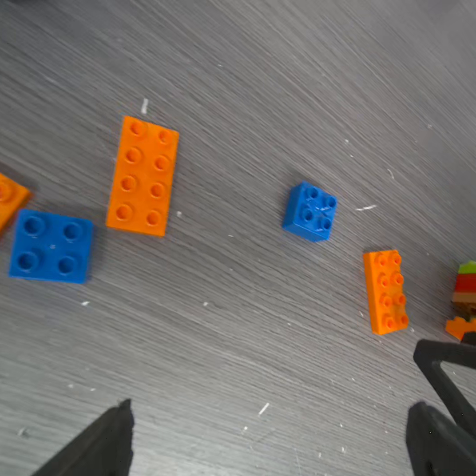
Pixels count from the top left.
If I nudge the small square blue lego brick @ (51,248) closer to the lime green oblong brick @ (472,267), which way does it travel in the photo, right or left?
Right
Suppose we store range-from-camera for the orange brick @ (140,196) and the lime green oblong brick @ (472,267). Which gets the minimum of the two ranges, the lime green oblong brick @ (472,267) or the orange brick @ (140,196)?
The orange brick
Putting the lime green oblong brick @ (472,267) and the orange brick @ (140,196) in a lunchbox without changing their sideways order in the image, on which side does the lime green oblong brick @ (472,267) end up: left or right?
Right
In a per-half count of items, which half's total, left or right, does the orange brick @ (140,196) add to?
Left
